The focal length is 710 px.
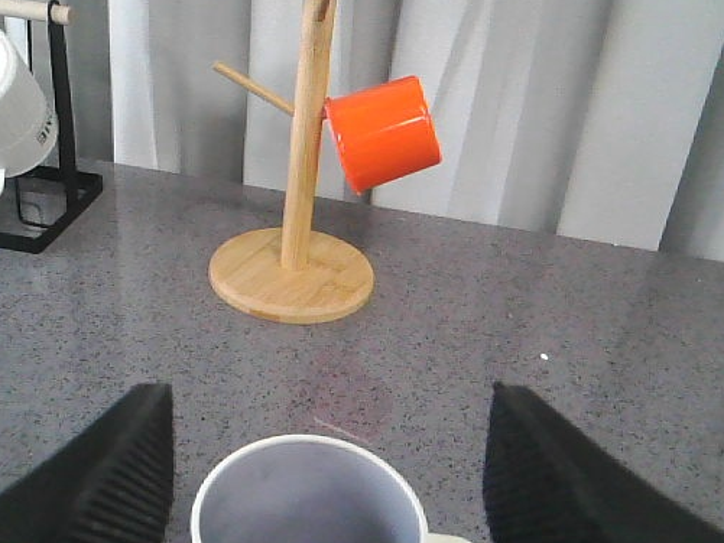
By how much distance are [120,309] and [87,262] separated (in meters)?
0.07

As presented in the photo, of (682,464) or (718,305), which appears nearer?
(682,464)

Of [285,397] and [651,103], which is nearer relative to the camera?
[285,397]

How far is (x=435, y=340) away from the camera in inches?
20.59

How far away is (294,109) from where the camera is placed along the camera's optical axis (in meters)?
0.51

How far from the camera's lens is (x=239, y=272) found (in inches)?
21.54

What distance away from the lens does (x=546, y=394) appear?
48.6 cm

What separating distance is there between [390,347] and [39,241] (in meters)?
0.29

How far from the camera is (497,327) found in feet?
1.80

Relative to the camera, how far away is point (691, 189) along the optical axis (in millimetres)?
675

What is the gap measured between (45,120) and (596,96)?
0.46 m

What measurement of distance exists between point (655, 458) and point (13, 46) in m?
0.50

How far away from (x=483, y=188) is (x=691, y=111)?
0.602ft

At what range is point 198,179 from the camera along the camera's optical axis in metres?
0.71

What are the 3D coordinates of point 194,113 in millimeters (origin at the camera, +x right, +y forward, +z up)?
(-168, 707, 159)

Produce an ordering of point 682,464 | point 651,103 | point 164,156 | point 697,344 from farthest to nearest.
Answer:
point 164,156 > point 651,103 > point 697,344 > point 682,464

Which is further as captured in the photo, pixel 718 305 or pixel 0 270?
pixel 718 305

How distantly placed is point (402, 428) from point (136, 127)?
43.5 cm

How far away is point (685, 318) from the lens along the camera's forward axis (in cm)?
59.6

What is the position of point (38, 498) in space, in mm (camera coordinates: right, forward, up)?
(-35, 77, -25)

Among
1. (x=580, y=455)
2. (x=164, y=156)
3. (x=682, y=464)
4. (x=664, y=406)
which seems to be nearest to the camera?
(x=580, y=455)

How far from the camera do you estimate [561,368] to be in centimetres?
51.4

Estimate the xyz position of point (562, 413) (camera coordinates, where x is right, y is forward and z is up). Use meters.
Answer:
(0.130, 0.472, -0.092)
